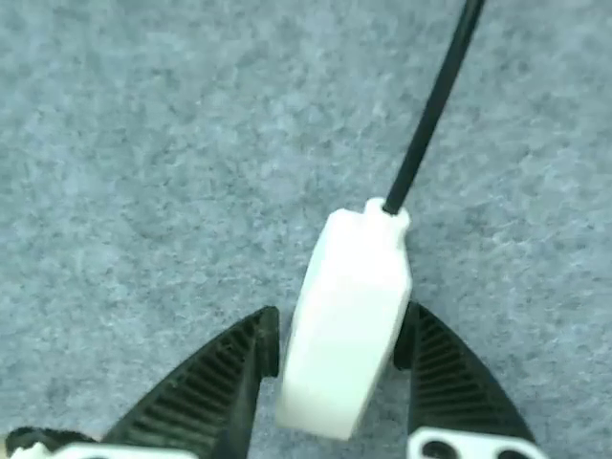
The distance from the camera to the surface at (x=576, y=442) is six inches.
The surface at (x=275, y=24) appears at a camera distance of four inches.
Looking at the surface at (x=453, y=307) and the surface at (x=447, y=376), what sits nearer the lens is the surface at (x=447, y=376).
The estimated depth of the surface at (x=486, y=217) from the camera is four inches.
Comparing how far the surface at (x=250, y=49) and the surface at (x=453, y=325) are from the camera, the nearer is the surface at (x=250, y=49).
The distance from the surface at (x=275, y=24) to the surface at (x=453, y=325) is four inches.
